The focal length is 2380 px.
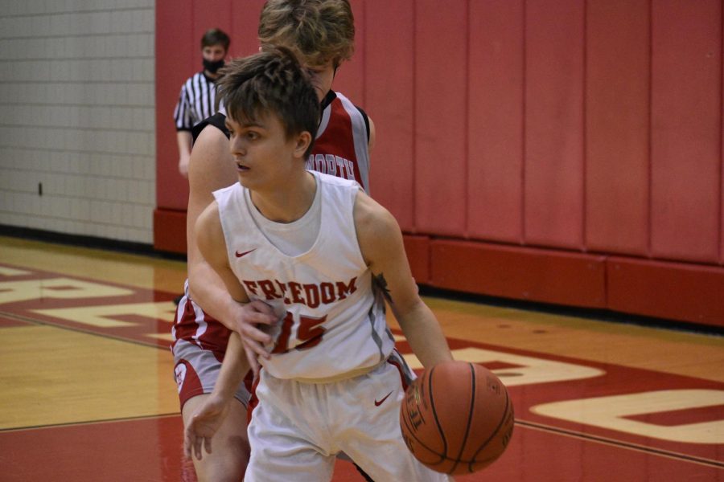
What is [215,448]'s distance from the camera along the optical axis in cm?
551

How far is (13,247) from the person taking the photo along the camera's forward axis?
23.0 m

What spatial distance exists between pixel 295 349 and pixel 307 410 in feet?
0.52

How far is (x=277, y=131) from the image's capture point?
4.74 metres

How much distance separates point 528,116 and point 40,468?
24.9 feet

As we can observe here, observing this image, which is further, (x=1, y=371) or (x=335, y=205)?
(x=1, y=371)

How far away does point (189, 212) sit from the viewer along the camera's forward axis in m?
5.59

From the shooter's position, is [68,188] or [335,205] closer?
[335,205]

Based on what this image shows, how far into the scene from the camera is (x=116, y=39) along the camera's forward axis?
22.0 meters

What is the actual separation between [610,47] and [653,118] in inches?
23.6

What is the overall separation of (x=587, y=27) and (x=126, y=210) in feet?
27.7

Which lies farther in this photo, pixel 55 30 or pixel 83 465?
pixel 55 30

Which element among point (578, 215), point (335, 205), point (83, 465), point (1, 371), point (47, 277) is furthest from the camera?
point (47, 277)

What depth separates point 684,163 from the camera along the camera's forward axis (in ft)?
44.9

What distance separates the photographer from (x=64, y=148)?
23515 mm

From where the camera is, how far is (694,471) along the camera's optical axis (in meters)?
8.19

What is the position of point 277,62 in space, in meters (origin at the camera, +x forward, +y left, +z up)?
(4.83, 0.17, 0.36)

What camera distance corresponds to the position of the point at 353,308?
5.02 meters

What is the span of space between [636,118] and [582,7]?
34.3 inches

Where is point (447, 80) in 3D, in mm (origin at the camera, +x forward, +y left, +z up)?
(16123, -579, 1085)

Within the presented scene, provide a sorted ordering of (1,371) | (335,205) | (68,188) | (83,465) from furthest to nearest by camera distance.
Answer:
(68,188), (1,371), (83,465), (335,205)

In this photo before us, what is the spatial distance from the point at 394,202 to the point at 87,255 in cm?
539

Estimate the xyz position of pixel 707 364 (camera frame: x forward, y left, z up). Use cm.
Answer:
(1188, -172, -62)
